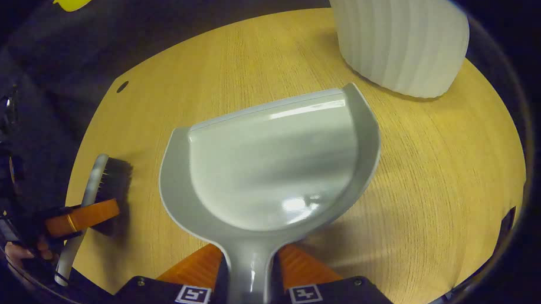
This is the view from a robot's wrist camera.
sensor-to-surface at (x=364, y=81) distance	19.2 cm
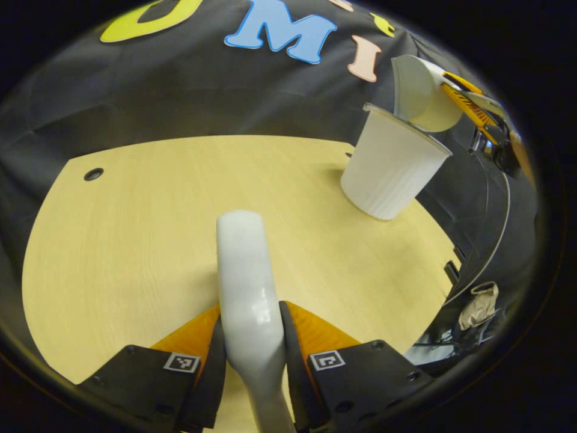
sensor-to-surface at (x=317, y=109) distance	65.5 cm
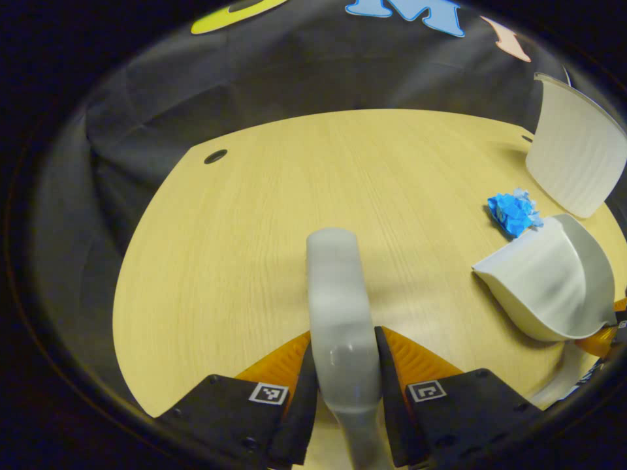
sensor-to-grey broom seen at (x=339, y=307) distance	11.6 cm
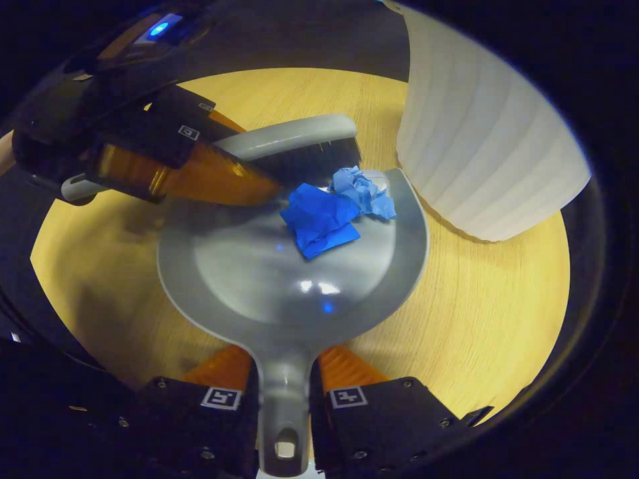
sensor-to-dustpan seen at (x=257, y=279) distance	14.8 cm
